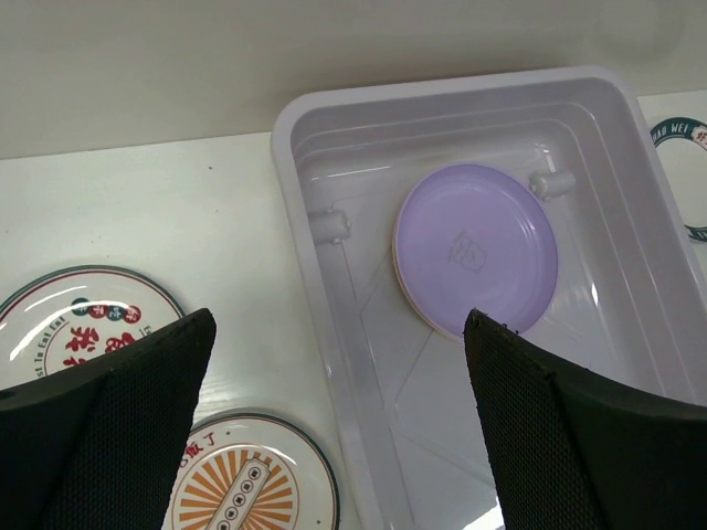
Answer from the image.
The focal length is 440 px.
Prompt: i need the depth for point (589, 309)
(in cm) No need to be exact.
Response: Around 52 cm

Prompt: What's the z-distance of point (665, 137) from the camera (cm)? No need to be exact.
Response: Around 60 cm

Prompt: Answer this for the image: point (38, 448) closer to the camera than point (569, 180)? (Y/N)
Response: Y

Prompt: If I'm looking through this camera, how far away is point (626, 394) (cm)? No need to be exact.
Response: Around 8 cm

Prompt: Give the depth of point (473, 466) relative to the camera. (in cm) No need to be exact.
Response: Around 45 cm

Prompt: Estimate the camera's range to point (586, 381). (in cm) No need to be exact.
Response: Around 9 cm

